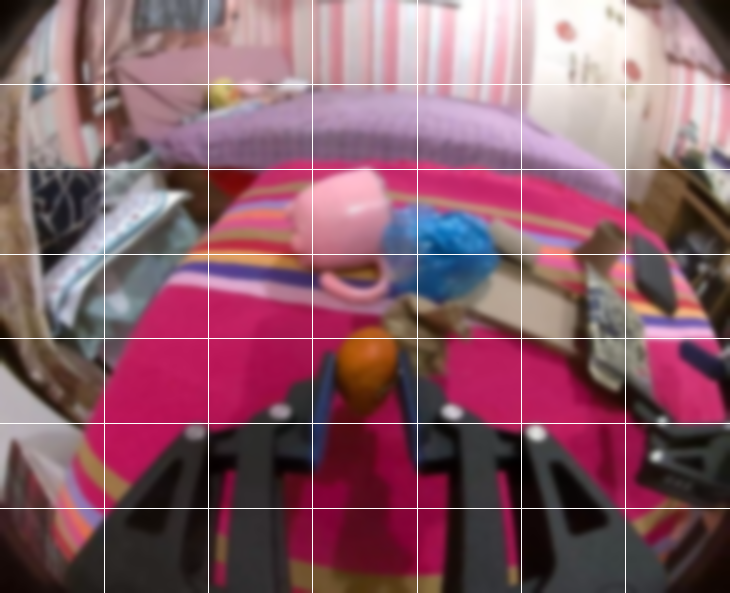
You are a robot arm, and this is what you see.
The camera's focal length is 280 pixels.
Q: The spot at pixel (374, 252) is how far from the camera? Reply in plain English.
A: The camera is 0.202 metres from the spot at pixel (374, 252).
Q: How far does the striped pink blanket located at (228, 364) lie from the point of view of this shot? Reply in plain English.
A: 0.161 metres, roughly.
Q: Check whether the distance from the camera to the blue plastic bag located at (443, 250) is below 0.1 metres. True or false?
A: false
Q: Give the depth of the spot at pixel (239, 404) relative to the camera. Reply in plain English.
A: Estimated at 0.143 metres.
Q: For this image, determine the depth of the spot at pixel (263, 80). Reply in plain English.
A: Maybe 1.777 metres.
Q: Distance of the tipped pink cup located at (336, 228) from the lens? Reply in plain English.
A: 0.188 metres, roughly.
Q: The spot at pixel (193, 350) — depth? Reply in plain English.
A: Somewhere near 0.166 metres.
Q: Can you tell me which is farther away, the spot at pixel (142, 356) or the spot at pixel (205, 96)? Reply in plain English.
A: The spot at pixel (205, 96) is the farther one.
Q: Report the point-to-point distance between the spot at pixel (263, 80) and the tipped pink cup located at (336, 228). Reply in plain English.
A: Around 2.494 metres, point to point.
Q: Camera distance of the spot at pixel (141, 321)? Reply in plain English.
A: I'd estimate 0.190 metres.
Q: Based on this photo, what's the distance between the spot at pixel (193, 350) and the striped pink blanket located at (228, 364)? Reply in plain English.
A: Looks like 0.032 metres.
